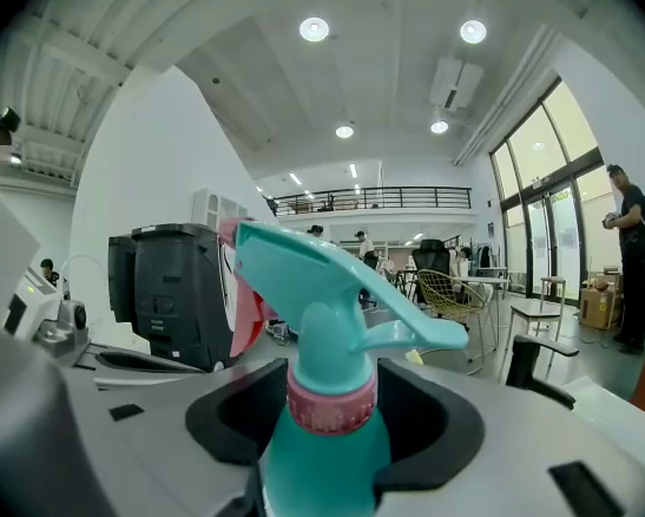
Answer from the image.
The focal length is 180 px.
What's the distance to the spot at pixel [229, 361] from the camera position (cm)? Measured from the camera, the spot at pixel [229, 361] is 111.4 cm away.
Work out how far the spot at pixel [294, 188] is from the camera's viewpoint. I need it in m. Looking through the camera, the spot at pixel [294, 188] is about 6.641 m away.
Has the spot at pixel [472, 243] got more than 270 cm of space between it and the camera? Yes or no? Yes.
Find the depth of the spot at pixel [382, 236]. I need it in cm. The estimated depth of the spot at pixel [382, 236] from the camera is 580.0 cm.
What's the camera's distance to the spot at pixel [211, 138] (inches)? The depth of the spot at pixel [211, 138] is 95.0 in.
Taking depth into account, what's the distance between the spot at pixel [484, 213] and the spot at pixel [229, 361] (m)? The distance separating the spot at pixel [484, 213] and the spot at pixel [229, 361] is roughly 6.876 m.
